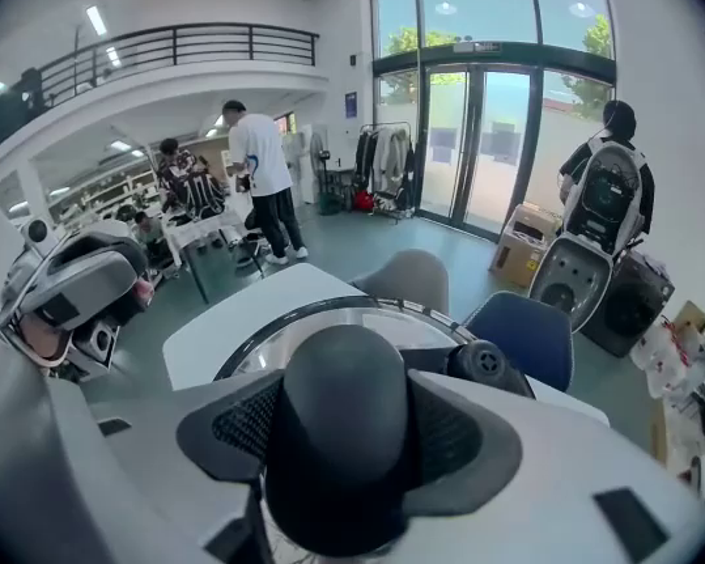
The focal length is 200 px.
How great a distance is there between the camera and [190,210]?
1.555m

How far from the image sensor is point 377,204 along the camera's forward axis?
399.6 centimetres

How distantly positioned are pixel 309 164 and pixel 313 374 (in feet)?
17.555

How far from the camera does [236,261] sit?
8.263 feet

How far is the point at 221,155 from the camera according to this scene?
6.607 meters

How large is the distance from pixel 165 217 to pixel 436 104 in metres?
4.437

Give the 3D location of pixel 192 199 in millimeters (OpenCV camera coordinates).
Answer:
(-1573, -807, 1524)

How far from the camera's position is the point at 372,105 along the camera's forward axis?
10.738 feet

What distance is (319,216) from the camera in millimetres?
4188

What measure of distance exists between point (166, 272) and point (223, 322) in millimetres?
2883

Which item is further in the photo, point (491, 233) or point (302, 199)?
point (302, 199)

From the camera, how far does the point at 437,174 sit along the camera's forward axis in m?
3.276

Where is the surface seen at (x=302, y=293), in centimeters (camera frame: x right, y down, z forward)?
(-19.0, 4.6, 73.8)

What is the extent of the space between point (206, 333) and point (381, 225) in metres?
3.500

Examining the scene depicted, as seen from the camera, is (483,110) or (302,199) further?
(302,199)

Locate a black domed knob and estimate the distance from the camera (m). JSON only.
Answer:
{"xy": [343, 420], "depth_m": 0.098}

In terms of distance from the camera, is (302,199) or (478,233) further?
(302,199)

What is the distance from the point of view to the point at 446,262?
2627 millimetres
